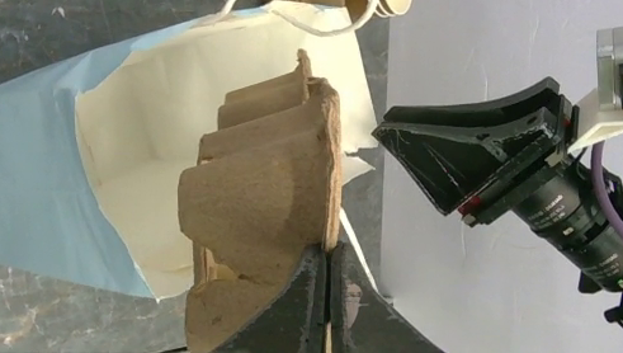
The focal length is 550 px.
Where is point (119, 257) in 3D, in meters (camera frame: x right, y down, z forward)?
(-0.091, 0.038, 0.264)

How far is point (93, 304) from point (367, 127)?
0.315 m

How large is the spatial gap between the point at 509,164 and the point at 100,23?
399 mm

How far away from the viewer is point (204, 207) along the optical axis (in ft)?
0.543

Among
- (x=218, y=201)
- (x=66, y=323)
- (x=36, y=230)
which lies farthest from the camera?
(x=66, y=323)

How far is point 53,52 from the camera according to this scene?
1.628ft

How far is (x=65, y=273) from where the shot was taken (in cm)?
30.8

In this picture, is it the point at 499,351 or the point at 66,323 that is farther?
the point at 499,351

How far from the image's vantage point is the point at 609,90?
0.315 meters

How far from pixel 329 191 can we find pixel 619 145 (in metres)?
0.761

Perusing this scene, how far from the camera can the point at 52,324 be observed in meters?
0.498

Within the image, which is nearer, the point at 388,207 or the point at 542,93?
the point at 542,93

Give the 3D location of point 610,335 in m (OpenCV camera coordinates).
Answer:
(0.434, 0.231, 0.769)

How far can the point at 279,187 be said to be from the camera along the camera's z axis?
158mm

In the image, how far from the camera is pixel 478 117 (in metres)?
0.384

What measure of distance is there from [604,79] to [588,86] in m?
0.551

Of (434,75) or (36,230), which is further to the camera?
(434,75)

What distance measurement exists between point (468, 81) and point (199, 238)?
829 millimetres

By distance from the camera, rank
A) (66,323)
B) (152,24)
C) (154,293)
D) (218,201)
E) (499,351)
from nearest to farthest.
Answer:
(218,201), (154,293), (66,323), (152,24), (499,351)

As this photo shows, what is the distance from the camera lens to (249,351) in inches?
3.13

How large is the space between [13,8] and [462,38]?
2.265ft

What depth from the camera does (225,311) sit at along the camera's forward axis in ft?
0.545

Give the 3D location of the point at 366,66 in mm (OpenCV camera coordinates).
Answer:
(91, -182, 911)
